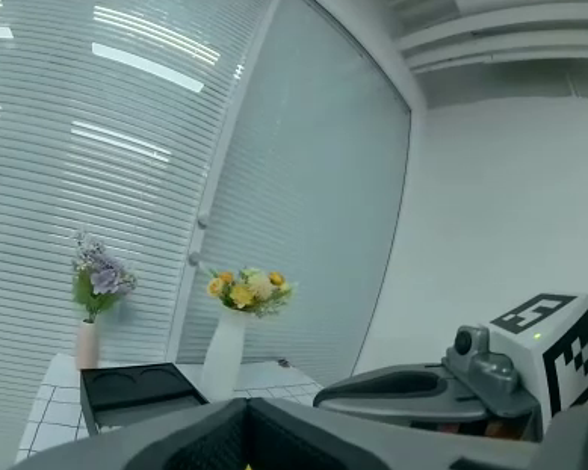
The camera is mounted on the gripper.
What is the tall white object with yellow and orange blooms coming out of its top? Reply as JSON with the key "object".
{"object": "vase"}
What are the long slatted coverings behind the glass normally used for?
Blocking light and giving privacy
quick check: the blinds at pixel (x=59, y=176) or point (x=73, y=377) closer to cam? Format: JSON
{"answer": "point (x=73, y=377)"}
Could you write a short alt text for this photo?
A robot gripper's view of a white tiled table with two vases of flowers and a black tray, in front of windows with blinds.
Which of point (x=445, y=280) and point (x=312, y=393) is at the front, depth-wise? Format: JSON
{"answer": "point (x=312, y=393)"}
